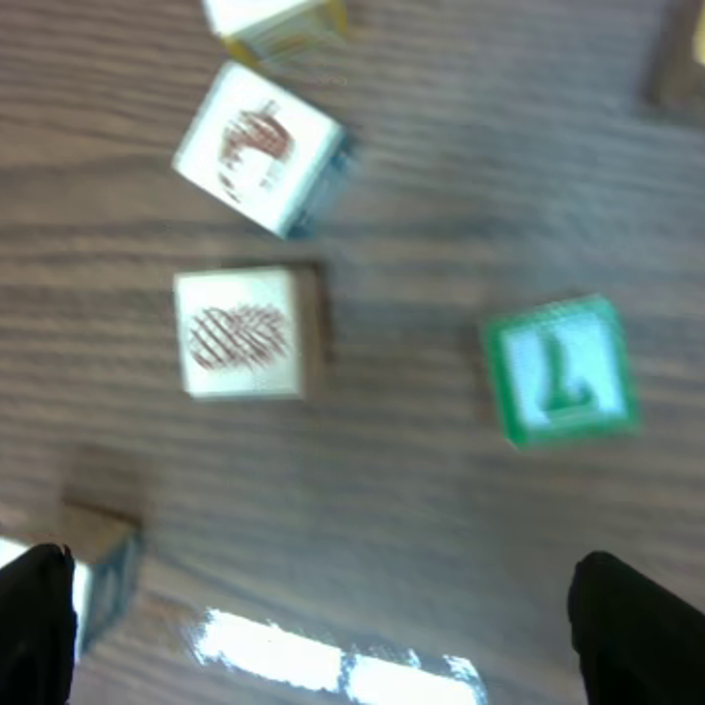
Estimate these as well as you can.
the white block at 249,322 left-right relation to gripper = left
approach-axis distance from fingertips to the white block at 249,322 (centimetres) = 7.1
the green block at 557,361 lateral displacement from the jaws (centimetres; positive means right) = +4.8
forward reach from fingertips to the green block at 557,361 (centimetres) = 5.6
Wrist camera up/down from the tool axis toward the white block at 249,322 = up
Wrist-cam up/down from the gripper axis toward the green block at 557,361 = up
